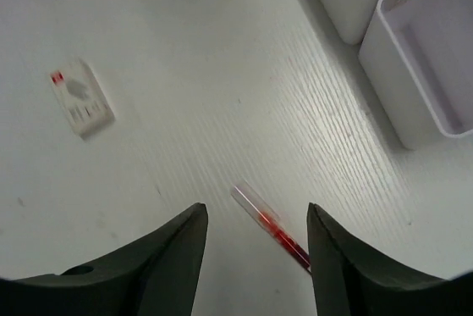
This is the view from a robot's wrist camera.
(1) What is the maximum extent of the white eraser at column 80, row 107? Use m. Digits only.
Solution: 0.058
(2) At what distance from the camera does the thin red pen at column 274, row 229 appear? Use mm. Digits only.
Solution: 259
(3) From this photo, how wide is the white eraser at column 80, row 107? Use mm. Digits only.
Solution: 33
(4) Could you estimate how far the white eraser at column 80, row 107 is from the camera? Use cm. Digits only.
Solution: 26.1
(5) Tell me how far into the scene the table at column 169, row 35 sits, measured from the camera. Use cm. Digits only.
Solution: 27.5
